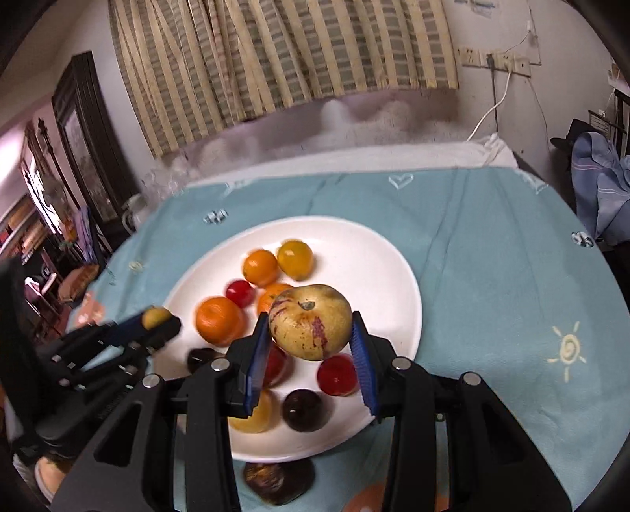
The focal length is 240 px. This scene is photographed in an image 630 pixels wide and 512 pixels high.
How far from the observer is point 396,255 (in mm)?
206

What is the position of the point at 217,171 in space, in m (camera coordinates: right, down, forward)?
(-0.490, -0.444, 1.134)

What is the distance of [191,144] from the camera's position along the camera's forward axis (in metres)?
1.041

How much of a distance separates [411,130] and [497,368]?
36.80 inches

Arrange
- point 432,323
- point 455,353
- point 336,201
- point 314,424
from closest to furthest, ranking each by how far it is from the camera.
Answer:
1. point 314,424
2. point 455,353
3. point 432,323
4. point 336,201

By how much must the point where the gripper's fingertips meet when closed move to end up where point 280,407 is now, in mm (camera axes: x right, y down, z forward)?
(-26, 78, 29)

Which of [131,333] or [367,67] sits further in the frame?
[367,67]

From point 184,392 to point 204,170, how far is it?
1306 mm

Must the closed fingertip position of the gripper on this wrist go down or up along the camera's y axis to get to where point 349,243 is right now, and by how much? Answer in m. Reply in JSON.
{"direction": "up", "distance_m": 0.050}

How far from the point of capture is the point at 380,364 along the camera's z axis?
79 millimetres

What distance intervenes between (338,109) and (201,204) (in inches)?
26.19

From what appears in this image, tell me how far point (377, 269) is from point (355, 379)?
0.355 feet

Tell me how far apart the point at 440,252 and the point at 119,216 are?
5.570 feet

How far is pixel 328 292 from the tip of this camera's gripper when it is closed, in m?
0.026

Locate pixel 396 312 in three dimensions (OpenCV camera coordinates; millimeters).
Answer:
(67, 43, 181)

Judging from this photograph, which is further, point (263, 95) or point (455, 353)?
point (263, 95)

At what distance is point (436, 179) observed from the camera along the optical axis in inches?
12.82

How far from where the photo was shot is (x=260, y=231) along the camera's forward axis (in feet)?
0.963

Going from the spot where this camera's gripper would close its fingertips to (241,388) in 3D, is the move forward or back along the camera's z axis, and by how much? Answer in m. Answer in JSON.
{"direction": "back", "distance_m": 0.060}

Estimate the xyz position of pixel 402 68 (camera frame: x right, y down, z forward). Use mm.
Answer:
(278, -581, 537)

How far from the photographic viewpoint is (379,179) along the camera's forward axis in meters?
0.372

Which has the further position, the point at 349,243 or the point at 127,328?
the point at 349,243

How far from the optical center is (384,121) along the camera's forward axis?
0.814 metres

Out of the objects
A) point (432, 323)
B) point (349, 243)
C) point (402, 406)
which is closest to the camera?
point (402, 406)

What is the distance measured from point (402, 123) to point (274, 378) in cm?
96.6

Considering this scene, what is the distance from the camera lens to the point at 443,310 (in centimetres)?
18.1

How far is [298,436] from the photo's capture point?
13.1 cm
